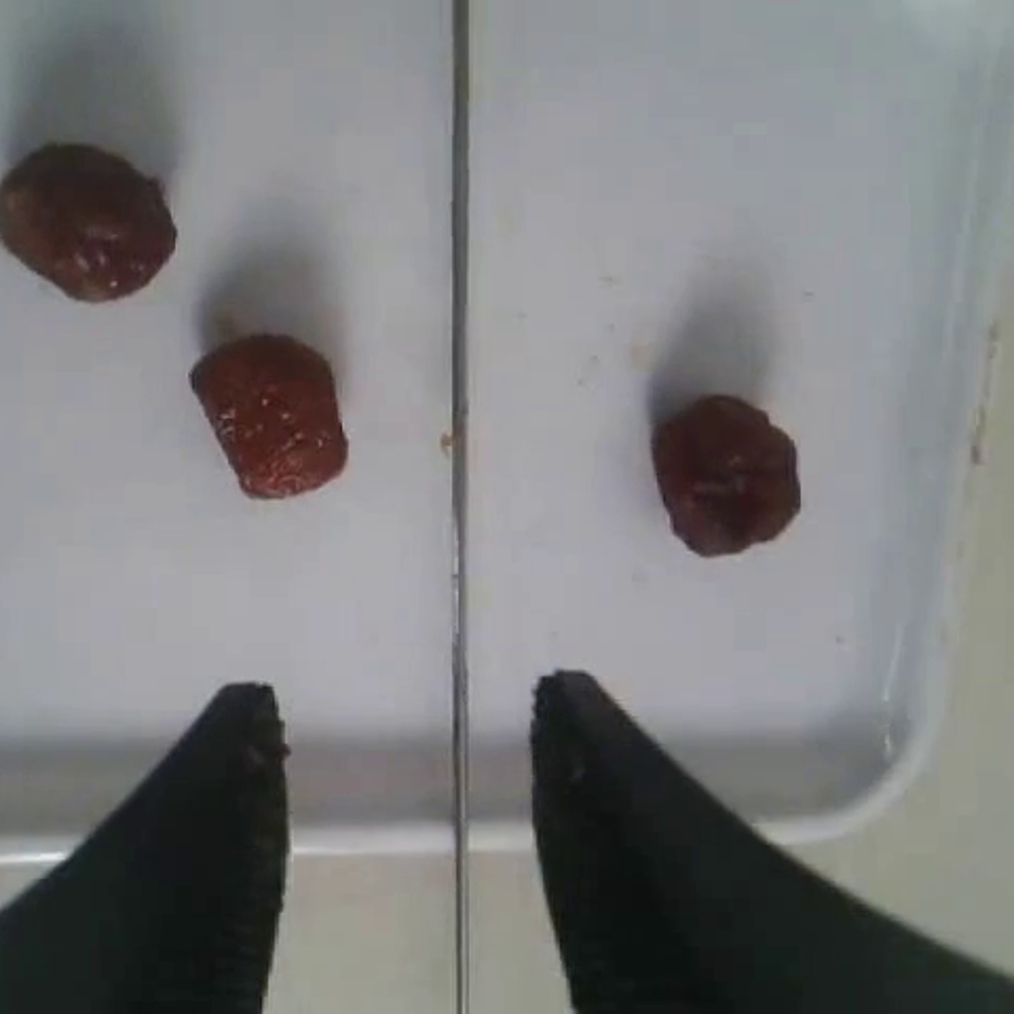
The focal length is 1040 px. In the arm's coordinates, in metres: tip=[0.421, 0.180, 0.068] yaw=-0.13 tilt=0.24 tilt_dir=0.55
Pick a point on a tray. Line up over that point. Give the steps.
Tray: pixel (744, 199)
Where the gripper would land: (310, 553)
Error right in the picture ≈ 0.088 m
Error up in the picture ≈ 0.069 m
Picture right, in the arm's axes = (cos(yaw), sin(yaw)) = (cos(-0.13), sin(-0.13)) = (0.992, -0.130)
Picture up, in the arm's axes = (-sin(yaw), cos(yaw)) = (0.130, 0.992)
Move = error right * picture right + error up * picture up = 0.088 * (0.992, -0.130) + 0.069 * (0.130, 0.992) = (0.096, 0.057) m
Target = tip + move = (0.421, 0.180) + (0.096, 0.057) = (0.517, 0.237) m
Distance to move = sqrt(0.096^2 + 0.057^2) = 0.112 m
Lined up before the move (within 0.02 m)? 0.112 >= 0.02, so no
